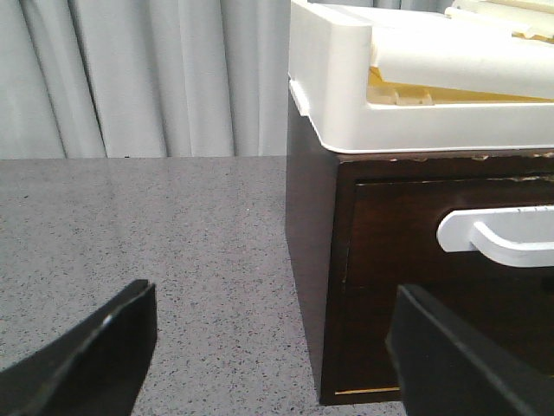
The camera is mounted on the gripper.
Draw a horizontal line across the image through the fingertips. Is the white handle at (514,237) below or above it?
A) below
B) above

B

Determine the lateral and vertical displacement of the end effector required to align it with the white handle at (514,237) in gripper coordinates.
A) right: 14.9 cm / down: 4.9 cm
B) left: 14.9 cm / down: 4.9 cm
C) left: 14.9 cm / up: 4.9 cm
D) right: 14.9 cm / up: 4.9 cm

A

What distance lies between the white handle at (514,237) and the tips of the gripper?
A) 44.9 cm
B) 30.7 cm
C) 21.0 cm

C

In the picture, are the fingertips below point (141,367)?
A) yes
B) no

B

